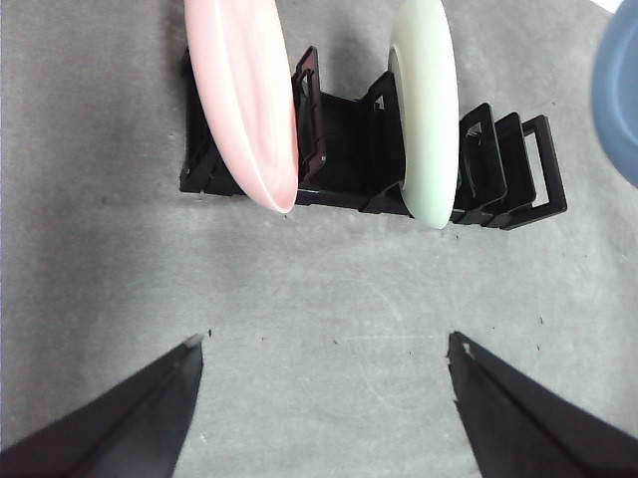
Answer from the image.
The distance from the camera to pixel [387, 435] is 39 centimetres.
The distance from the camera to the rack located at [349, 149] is 45 centimetres.
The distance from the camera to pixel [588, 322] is 59 centimetres.
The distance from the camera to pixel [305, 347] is 38 centimetres.
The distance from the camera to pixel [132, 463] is 9 centimetres.
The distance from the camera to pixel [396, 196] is 44 centimetres.
